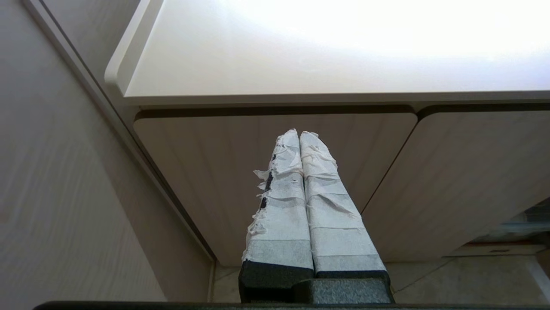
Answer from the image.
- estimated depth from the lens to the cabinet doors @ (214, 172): 51.8 centimetres
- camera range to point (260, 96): 37.0 centimetres
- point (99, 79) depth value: 40.4 centimetres
